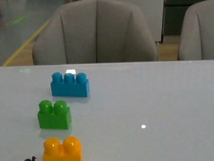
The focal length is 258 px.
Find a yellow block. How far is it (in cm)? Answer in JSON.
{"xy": [62, 157], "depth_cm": 42.3}
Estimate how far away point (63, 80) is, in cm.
67.1
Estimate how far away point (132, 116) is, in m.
0.594
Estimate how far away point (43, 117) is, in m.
0.538
